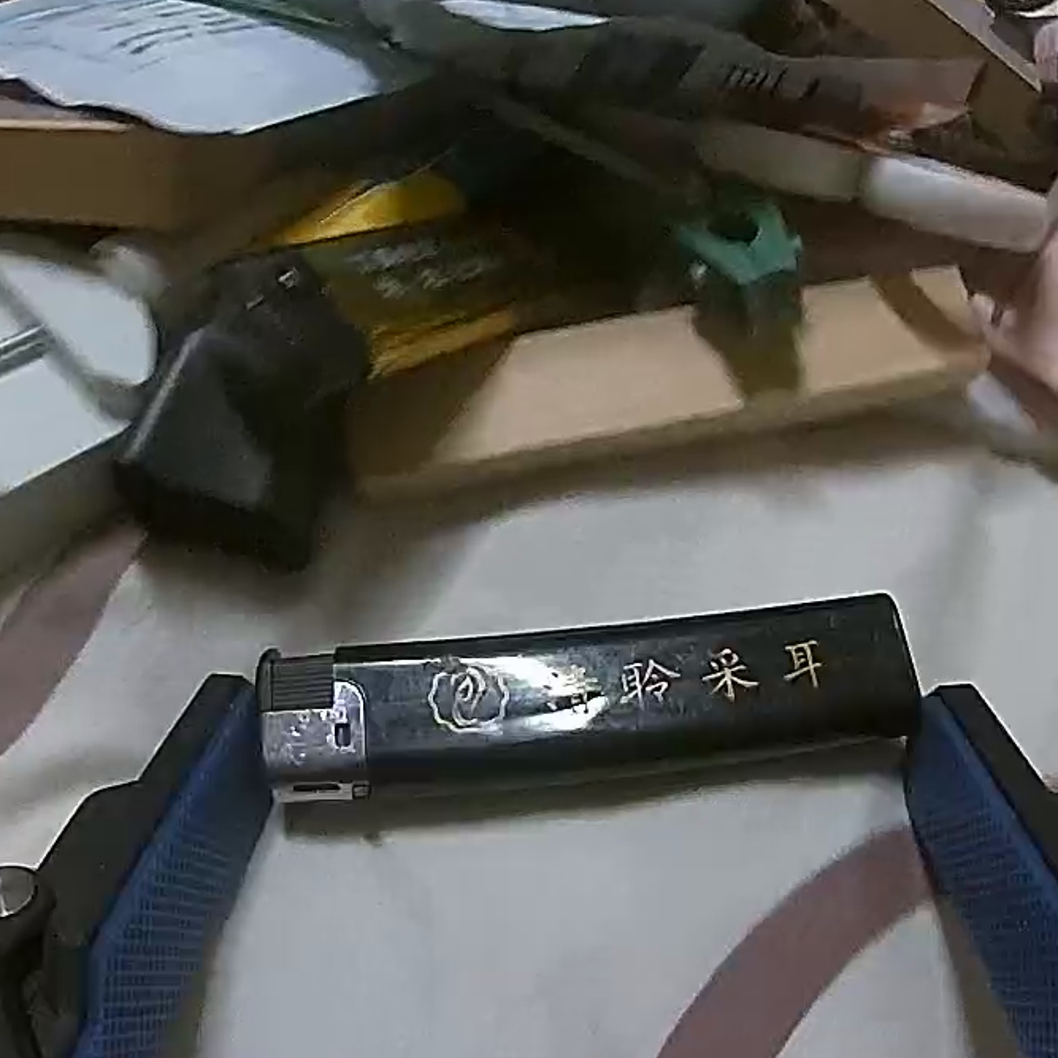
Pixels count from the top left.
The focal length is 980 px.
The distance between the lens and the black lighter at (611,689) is 10.7 cm.
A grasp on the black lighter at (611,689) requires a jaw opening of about 1.7 cm.
